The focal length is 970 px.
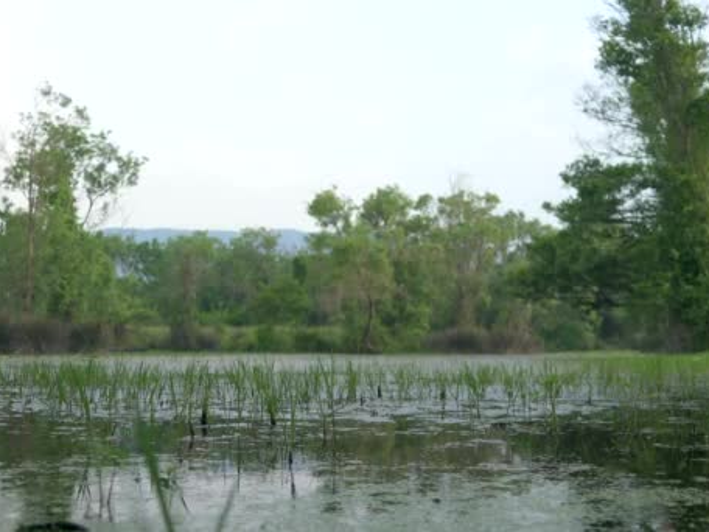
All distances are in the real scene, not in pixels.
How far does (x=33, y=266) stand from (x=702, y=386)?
1099 inches

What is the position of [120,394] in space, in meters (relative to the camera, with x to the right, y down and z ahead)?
(-3.08, 1.69, 12.88)

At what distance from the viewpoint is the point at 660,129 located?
3216cm

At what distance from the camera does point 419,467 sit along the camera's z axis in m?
7.21

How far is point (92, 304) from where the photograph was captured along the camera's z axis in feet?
131

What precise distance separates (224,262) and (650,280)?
46.5m

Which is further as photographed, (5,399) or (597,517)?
(5,399)

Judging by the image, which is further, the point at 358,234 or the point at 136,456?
the point at 358,234

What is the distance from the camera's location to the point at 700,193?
29.2m

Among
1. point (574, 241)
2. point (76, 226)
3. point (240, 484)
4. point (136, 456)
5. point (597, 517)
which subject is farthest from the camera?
point (76, 226)

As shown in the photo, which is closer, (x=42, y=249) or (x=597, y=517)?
(x=597, y=517)

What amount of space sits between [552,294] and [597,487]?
90.5 feet

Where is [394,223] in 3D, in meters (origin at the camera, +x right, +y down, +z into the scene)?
(2.41, -2.60, 58.96)

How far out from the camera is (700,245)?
2919 cm

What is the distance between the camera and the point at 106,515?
5621 millimetres

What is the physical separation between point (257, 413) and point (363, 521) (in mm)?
5289

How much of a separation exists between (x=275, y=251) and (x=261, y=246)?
44.4 inches

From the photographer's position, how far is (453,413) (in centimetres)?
1100

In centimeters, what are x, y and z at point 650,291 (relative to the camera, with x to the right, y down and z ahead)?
(907, 79, 2952)

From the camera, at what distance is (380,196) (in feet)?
195

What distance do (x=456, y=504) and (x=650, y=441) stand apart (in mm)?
3303

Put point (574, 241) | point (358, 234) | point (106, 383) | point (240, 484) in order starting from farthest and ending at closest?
point (358, 234), point (574, 241), point (106, 383), point (240, 484)

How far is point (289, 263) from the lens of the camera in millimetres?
69411
